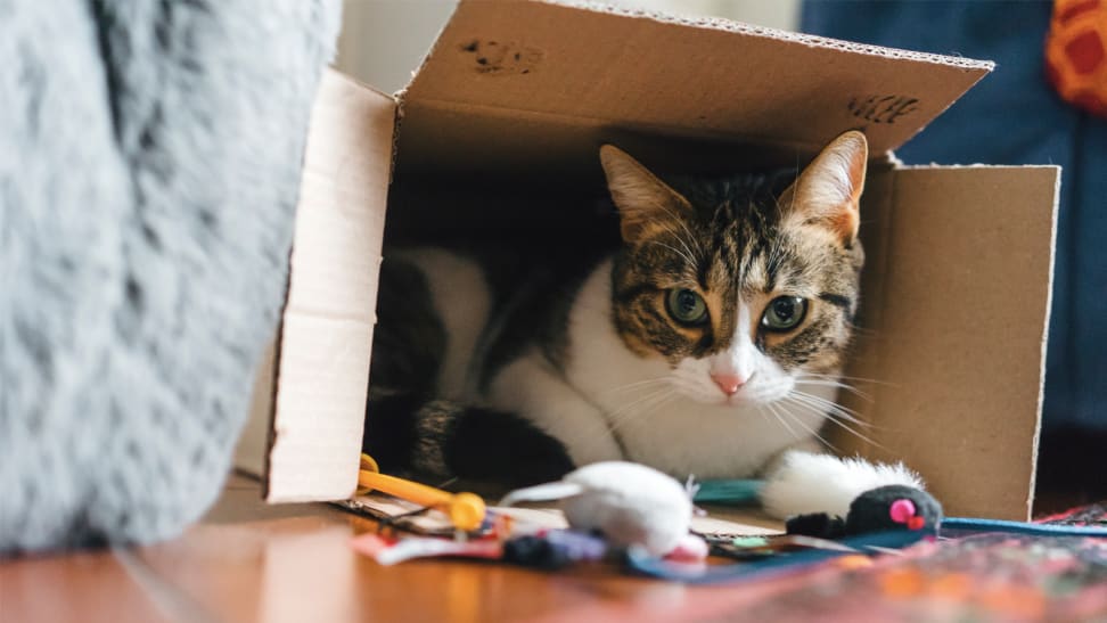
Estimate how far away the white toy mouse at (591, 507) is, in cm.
50.5
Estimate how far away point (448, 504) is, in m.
0.541
